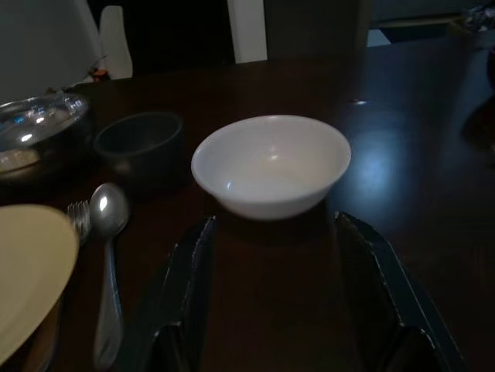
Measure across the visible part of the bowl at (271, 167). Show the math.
True size: about 14.0 cm
Opposite edges: (191, 167), (346, 167)
Size in pixels = 346 - 191 = 155 px
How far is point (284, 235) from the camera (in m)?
0.299
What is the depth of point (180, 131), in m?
0.355
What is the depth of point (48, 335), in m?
0.239
